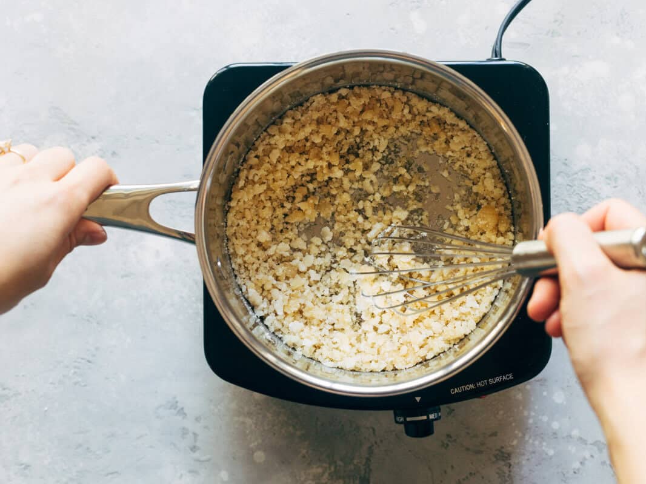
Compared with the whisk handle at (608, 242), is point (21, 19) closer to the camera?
No.
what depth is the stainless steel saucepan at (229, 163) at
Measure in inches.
21.2 inches.
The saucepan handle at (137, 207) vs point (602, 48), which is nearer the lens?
The saucepan handle at (137, 207).
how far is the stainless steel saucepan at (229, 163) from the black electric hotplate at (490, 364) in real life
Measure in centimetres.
22.6 centimetres.
